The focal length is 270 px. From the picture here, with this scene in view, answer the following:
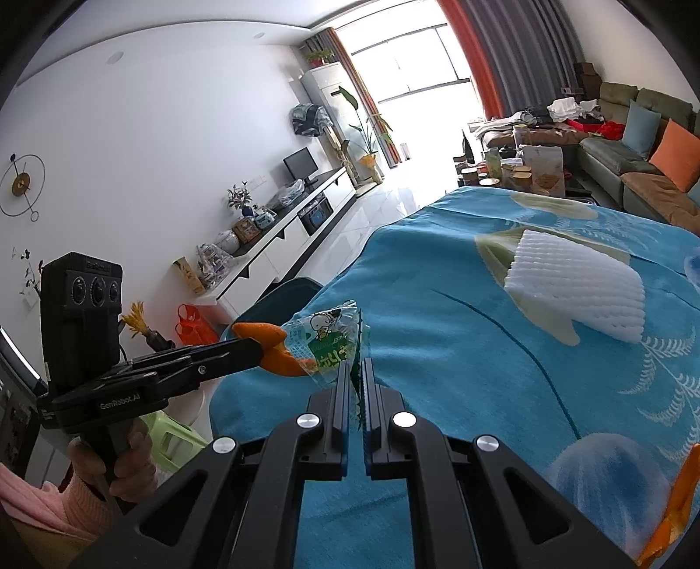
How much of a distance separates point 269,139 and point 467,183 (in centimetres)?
204.5

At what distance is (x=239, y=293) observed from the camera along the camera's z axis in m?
1.54

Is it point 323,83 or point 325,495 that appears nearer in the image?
point 325,495

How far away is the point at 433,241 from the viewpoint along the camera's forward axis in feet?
0.82

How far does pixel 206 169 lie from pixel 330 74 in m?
1.98

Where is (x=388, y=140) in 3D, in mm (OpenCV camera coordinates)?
(438, -2051, 2908)

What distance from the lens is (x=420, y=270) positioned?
238 millimetres

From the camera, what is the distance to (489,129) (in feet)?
5.74

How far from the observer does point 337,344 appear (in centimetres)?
14.1

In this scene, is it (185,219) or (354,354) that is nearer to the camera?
(354,354)

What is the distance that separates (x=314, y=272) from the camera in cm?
192.3

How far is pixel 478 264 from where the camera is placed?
8.12 inches

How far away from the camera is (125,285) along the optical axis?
116.5 centimetres

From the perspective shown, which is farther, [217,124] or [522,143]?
[217,124]

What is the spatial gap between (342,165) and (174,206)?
196.2 centimetres

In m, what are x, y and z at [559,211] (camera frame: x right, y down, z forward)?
(0.226, -0.101, 0.218)

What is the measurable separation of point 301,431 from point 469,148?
1542 mm
